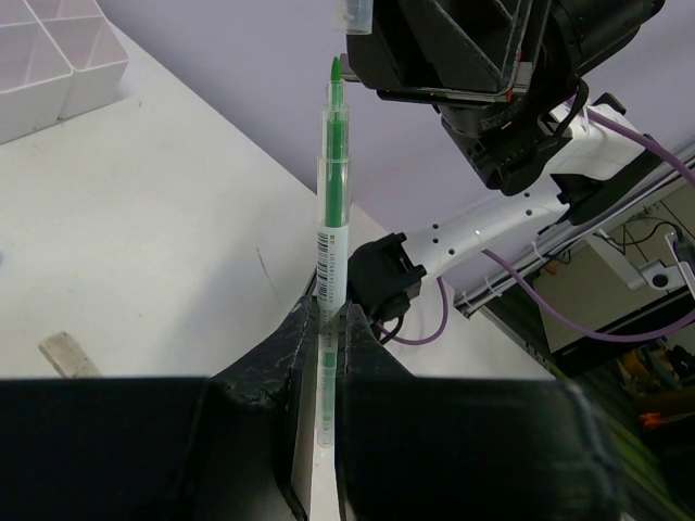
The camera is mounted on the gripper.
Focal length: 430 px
* **depth reading for point (213, 193):** 576 millimeters
* **depth reading for point (581, 20):** 223 millimeters
* **depth reading for point (615, 370):** 4019 millimeters
* **depth reading for point (314, 480):** 109 millimeters
* **depth reading for point (248, 379):** 80 millimeters
